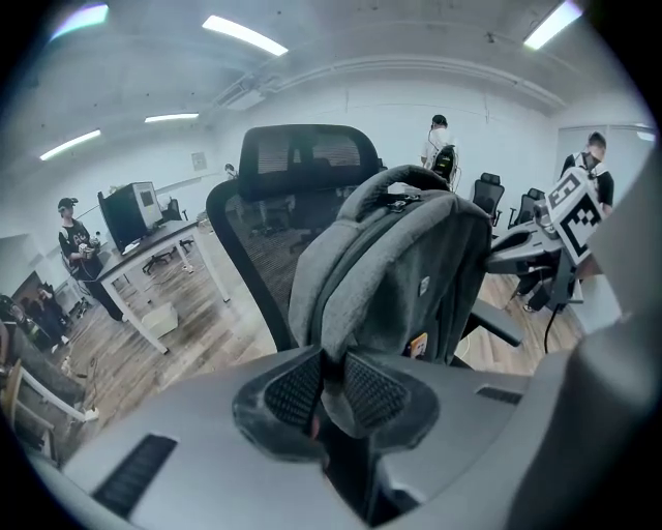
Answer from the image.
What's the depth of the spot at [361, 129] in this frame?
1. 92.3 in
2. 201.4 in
1.

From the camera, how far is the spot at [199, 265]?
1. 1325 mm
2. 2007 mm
2.

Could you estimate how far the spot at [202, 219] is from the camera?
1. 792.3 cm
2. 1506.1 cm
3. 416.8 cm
3.

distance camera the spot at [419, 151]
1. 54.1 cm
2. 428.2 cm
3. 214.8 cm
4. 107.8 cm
3.

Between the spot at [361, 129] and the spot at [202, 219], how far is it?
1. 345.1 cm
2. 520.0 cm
2.

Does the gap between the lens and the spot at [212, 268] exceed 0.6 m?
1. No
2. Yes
2.

